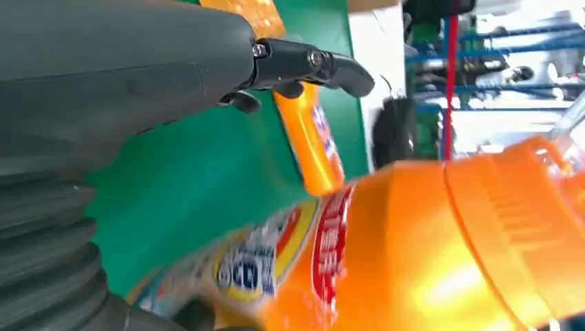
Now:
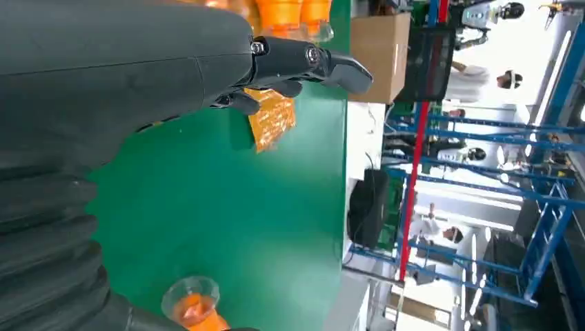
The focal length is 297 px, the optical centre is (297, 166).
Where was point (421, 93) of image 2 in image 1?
[447, 6]
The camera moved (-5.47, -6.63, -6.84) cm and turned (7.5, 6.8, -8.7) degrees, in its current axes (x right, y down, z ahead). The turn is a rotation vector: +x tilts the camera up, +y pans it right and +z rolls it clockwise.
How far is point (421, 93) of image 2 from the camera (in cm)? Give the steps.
Match in image 1: (447, 6)
Lens distortion: small
With the camera's turn undone = (447, 6) rotated by (-7.5, -6.8, 8.7) degrees = (416, 79)
Shift in y = 79 - 93 = -14 px
Pixels from centre = 79 - 166 = -87 px
Depth = (focal length * move down - pixels from centre * move ahead) / shift = (297 * (-6.63) - (-87) * (-6.84)) / (-14) = (-1969.11 - 595.08) / (-14) = -2564.19 / (-14) = 183.2 cm
